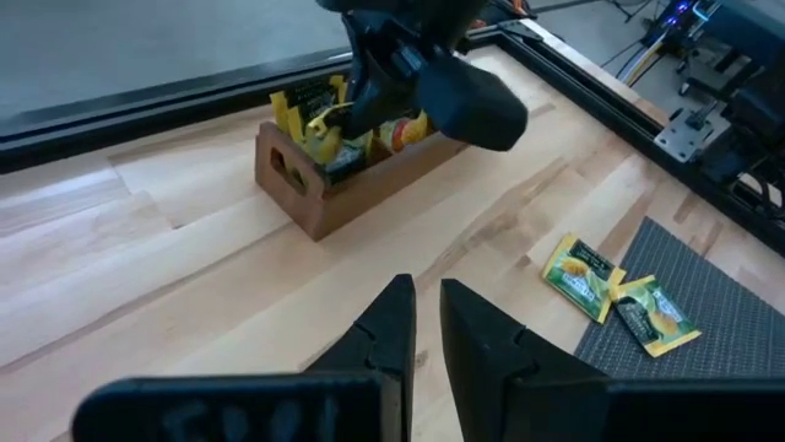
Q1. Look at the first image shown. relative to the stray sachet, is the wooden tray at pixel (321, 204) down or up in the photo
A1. up

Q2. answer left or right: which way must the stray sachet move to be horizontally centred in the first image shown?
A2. left

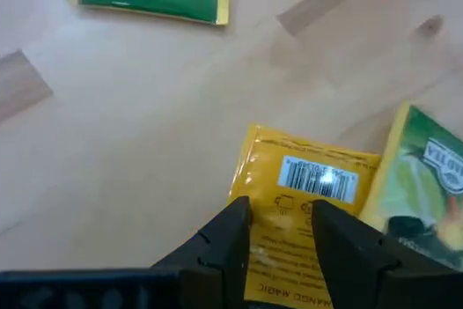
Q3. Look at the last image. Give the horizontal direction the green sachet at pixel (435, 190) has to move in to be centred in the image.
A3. left

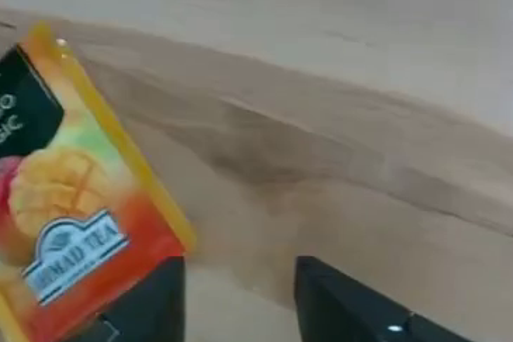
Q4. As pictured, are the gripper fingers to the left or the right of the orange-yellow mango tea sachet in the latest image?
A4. right

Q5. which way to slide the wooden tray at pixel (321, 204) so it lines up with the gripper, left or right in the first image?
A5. right

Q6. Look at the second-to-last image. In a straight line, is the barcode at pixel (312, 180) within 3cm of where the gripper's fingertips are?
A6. Yes.

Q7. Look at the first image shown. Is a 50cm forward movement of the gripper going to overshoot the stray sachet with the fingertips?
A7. Yes.

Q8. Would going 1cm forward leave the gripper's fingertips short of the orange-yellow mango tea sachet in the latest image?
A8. Yes.

